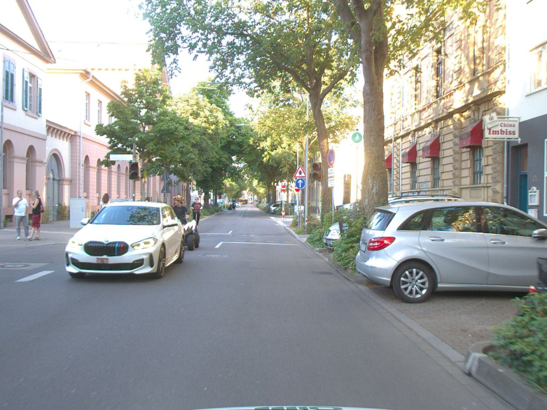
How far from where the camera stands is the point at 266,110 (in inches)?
1519

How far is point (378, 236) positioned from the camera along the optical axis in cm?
889

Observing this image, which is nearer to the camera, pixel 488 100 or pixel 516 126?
pixel 516 126

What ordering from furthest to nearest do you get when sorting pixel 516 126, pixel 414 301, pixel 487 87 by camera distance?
pixel 487 87 → pixel 516 126 → pixel 414 301

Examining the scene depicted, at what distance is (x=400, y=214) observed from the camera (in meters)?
9.02

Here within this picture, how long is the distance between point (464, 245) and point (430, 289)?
85 centimetres

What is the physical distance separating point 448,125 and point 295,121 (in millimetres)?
11404

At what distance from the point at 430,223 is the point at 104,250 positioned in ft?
19.5

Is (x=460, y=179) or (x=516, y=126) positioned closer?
(x=516, y=126)

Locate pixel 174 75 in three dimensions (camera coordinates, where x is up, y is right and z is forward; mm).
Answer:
(4535, -3644, 20253)

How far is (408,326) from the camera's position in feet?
23.3

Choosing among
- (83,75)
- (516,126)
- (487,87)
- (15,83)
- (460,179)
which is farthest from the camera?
(83,75)

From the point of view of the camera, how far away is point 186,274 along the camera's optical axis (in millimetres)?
11258

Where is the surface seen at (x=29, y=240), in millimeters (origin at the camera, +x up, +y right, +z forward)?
(-1215, -8922, 20116)

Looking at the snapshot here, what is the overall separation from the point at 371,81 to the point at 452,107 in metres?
11.5

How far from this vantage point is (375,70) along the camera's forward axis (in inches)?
498

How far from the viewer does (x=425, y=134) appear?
27728 millimetres

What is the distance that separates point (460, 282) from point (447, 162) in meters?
16.9

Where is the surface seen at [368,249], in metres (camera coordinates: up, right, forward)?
(-0.71, 1.58, 9.26)

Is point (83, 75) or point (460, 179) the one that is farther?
point (83, 75)

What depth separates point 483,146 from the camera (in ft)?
68.3

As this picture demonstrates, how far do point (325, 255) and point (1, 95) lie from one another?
17.2 metres

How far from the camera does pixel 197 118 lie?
2000 inches
